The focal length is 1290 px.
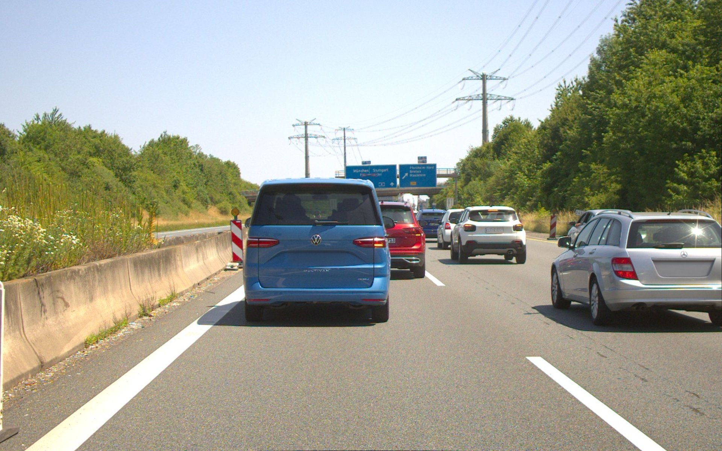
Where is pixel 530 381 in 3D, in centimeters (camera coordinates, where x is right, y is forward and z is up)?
(149, 1120, -139)

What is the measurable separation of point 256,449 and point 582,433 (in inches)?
88.4

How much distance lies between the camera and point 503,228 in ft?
111

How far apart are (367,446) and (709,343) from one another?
742cm

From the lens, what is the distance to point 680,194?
60221 millimetres

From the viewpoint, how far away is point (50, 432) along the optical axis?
8.61 metres

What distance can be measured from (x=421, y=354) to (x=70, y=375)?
3.70 meters

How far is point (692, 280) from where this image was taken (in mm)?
15115

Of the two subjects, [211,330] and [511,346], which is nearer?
[511,346]

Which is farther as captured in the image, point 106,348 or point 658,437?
point 106,348

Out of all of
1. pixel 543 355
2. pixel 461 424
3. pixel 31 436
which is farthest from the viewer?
pixel 543 355

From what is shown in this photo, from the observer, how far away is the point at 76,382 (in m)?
11.0

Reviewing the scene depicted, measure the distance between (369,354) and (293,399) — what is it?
3.14 m

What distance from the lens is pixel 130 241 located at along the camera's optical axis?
61.9 feet

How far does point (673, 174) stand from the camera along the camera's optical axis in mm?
61063

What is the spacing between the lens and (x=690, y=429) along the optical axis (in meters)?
8.87

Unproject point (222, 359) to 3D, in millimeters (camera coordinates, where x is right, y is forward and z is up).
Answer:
(-1342, 12723, -1359)

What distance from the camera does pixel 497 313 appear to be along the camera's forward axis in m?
18.4

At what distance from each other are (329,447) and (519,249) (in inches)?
1021

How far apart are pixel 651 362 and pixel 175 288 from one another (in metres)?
9.65

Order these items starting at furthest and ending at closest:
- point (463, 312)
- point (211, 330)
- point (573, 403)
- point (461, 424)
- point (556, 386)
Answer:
point (463, 312)
point (211, 330)
point (556, 386)
point (573, 403)
point (461, 424)

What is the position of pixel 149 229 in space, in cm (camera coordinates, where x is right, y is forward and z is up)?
(-317, 1956, -13)

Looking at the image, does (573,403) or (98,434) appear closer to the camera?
(98,434)
